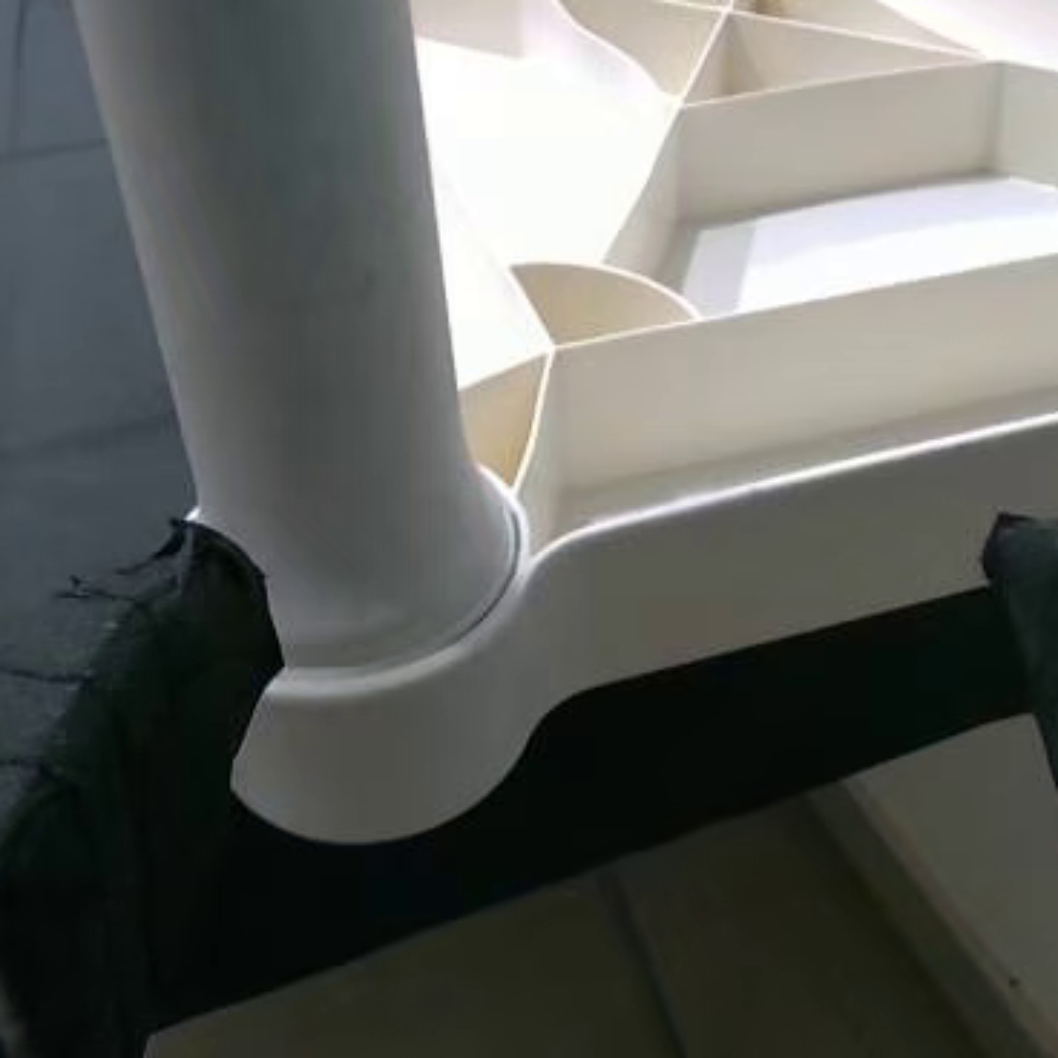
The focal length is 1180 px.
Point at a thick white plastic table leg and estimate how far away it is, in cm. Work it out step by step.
Pixel: (340, 444)
Endpoints: (133, 235), (426, 165)
Apparent size = sqrt((426 - 133)^2 + (235 - 165)^2) = 301 px
Physical size: about 3.7 cm
Distance = focal length * physical size / apparent size = 1180 * 3.7 / 301 = 14.5 cm
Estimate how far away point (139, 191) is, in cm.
14.0
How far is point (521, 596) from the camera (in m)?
0.18
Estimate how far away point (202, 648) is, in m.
0.09
